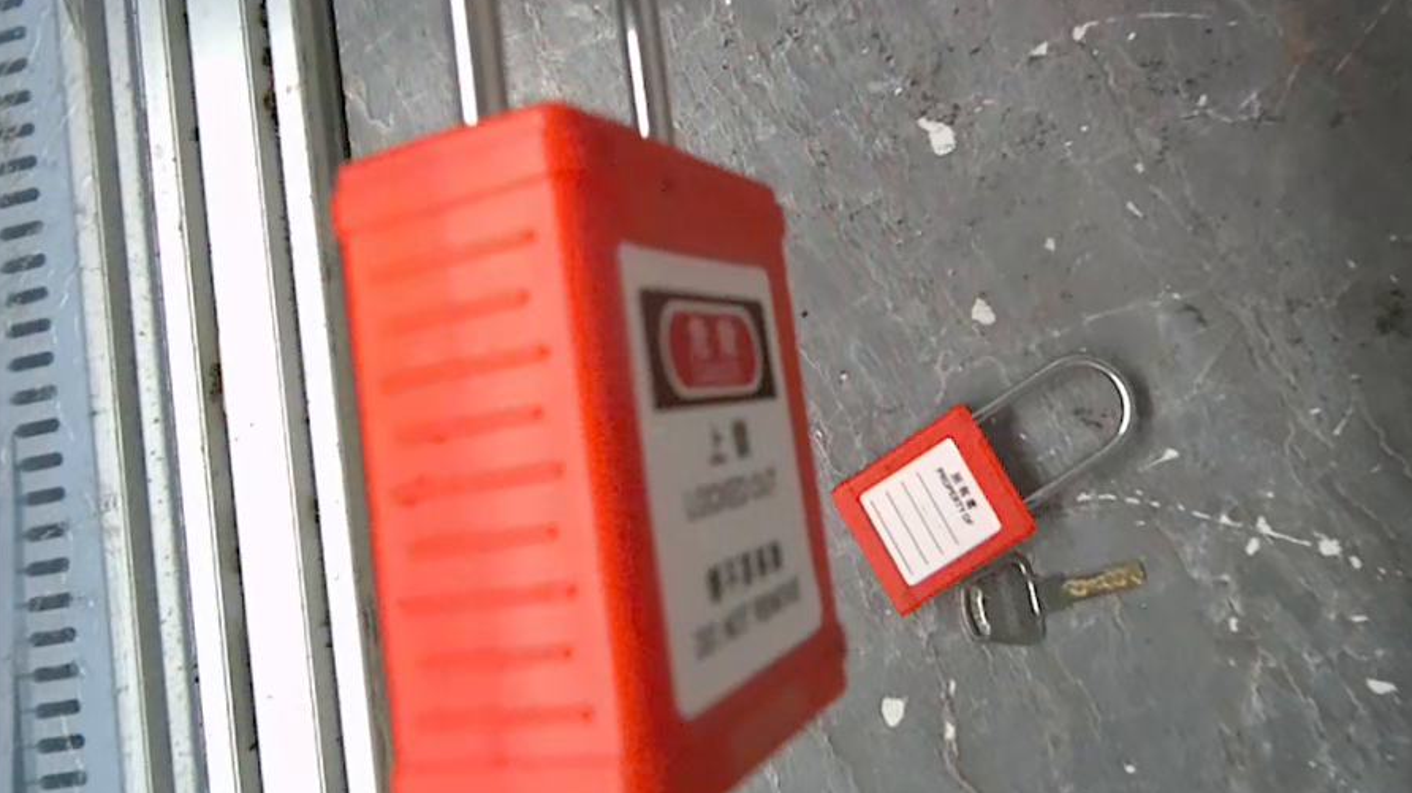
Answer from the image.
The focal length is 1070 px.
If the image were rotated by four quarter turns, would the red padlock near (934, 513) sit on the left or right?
right

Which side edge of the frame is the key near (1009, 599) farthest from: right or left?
left

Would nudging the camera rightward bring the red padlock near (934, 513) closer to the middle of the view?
yes

